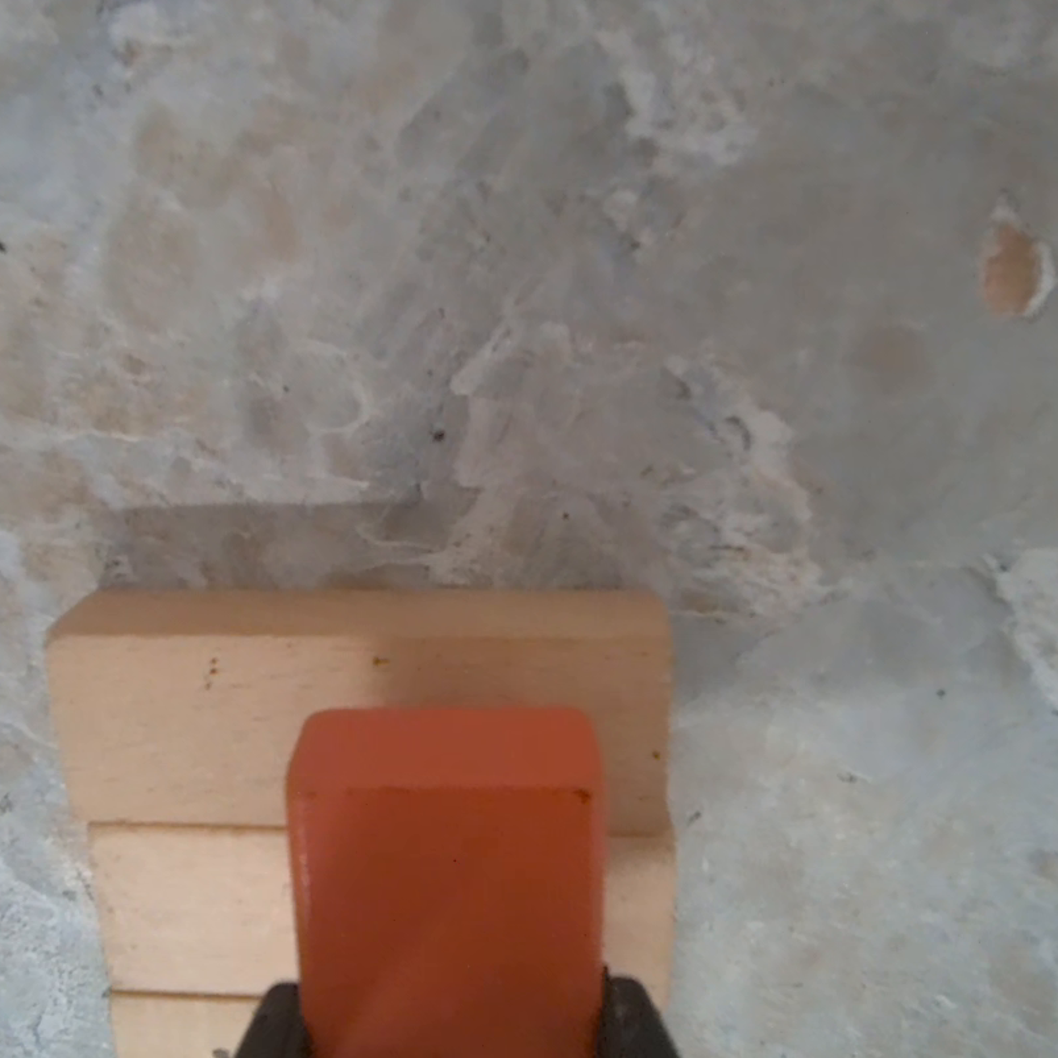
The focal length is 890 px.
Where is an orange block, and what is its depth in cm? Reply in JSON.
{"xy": [439, 805], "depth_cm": 8.1}
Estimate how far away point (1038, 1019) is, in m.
0.128
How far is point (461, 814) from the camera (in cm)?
8.1
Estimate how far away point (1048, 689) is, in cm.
11.5
